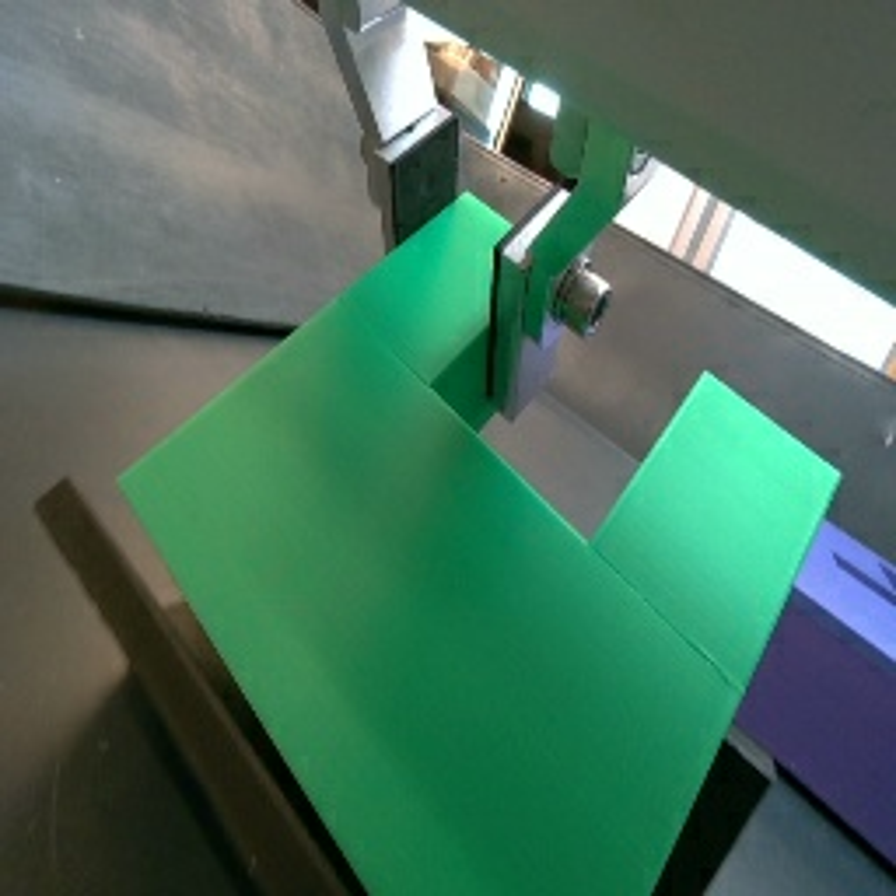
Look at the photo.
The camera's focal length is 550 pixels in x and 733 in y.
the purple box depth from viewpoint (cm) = 20.5
